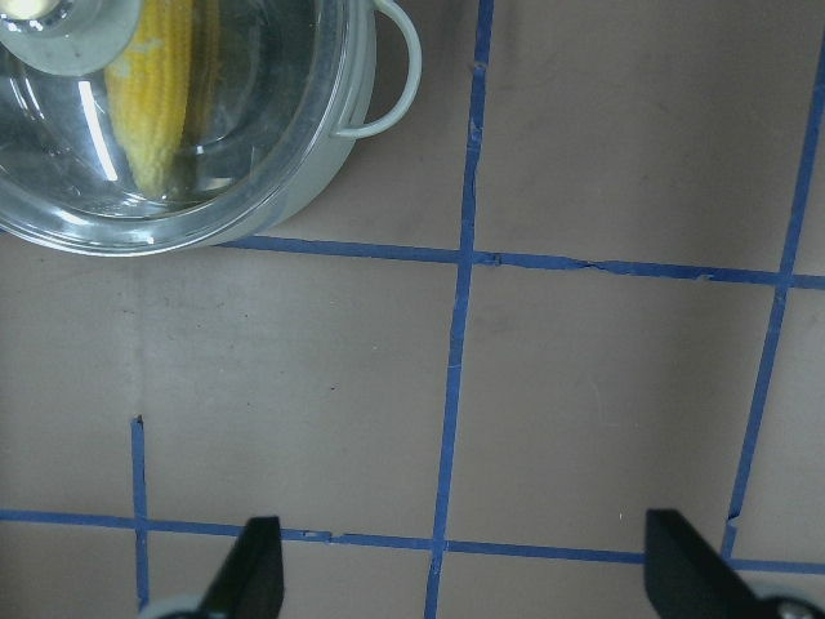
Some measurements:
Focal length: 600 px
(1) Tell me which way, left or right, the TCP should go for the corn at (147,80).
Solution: Left
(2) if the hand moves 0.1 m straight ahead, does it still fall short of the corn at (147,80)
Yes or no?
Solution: Yes
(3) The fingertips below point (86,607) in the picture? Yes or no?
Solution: No
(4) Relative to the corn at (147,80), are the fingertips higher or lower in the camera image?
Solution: Lower
